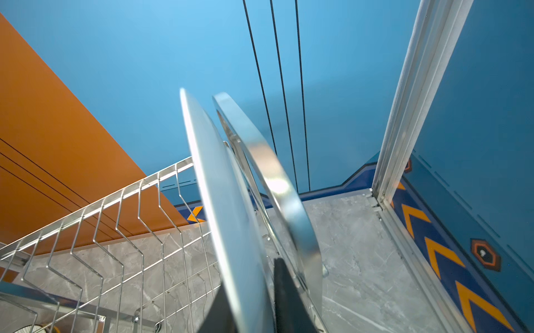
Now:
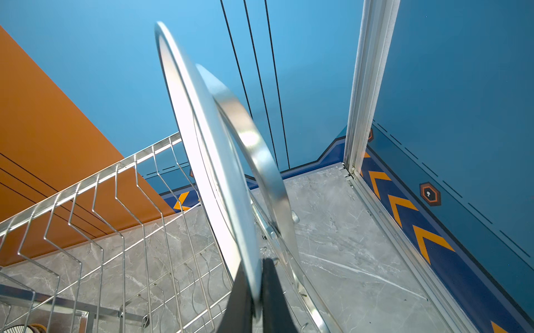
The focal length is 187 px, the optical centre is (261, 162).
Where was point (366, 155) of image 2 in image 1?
[401, 186]
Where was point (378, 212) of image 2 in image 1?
[410, 254]
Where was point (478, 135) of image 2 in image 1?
out of view
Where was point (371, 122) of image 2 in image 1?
[410, 152]
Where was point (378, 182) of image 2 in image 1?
[414, 219]
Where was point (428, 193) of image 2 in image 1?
[482, 252]
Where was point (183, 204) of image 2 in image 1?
[196, 216]
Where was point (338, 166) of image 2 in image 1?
[366, 193]
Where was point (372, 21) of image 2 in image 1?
[425, 40]
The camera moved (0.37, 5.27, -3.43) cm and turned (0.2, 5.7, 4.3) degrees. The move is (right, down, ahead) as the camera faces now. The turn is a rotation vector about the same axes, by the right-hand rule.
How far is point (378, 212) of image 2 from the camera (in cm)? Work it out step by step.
Same point in image 1: (410, 254)
Lens distortion: small, but non-square pixels can throw off triangulation
Depth by eye ~ 47.3 cm
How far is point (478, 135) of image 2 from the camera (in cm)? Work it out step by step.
Same point in image 1: out of view, so can't triangulate
Depth by eye ~ 25.7 cm
